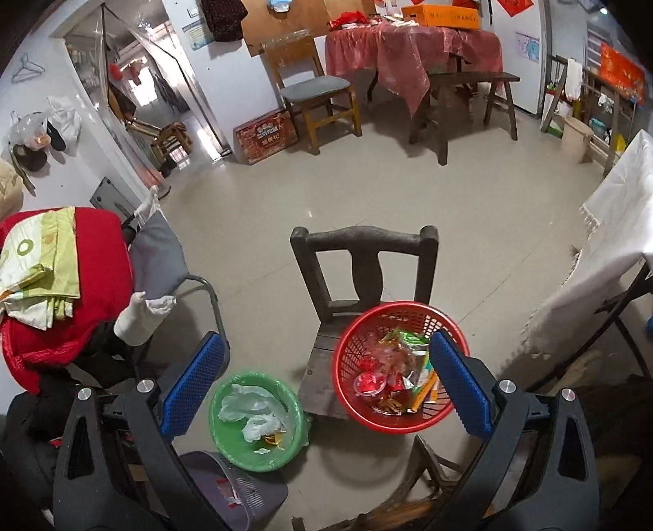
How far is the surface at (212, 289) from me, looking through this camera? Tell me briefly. The z-distance from the camera to the surface at (212, 289) is 104.6 cm.
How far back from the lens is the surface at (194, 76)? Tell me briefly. The surface at (194, 76) sits 117.2 cm from the camera.
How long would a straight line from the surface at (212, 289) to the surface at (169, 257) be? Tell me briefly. Measured in 3D, the distance from the surface at (212, 289) to the surface at (169, 257) is 42.7 cm.
